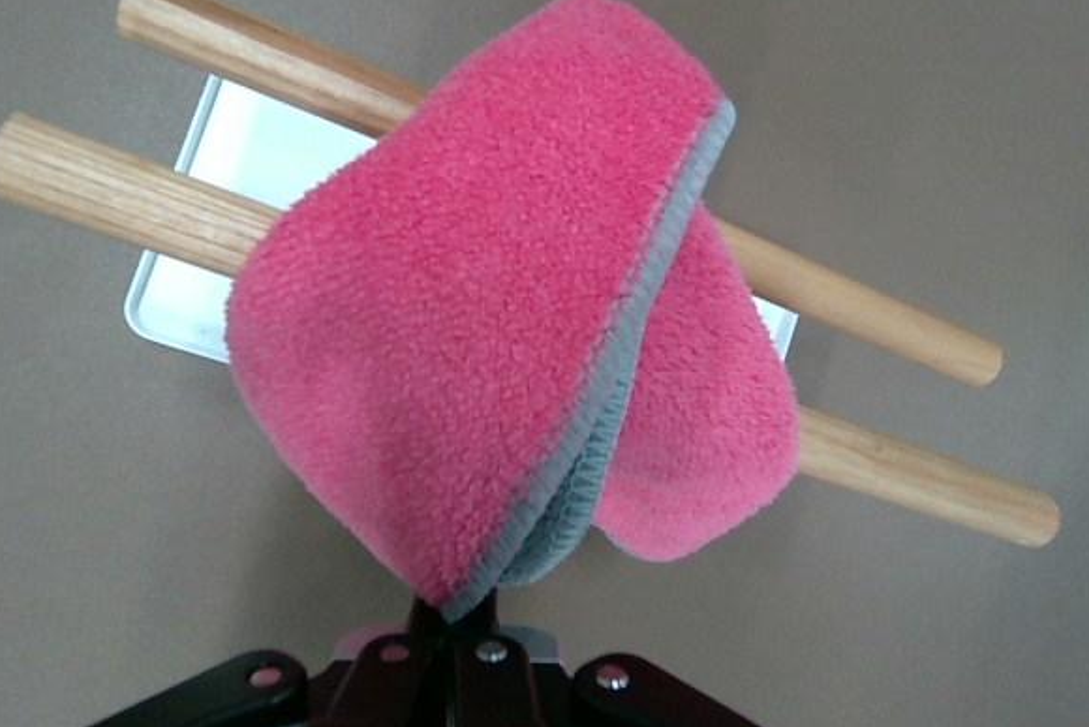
Question: What's the length of the vector from the small white tray near column 250, row 143 to the fluffy cloth near column 444, row 348?
Answer: About 16.2 centimetres

Question: What's the minimum gripper opening that fits around the fluffy cloth near column 444, row 348?
Answer: About 9.4 centimetres

Question: Which of these is closer to the viewer: the fluffy cloth near column 444, row 348 or the small white tray?
Answer: The fluffy cloth

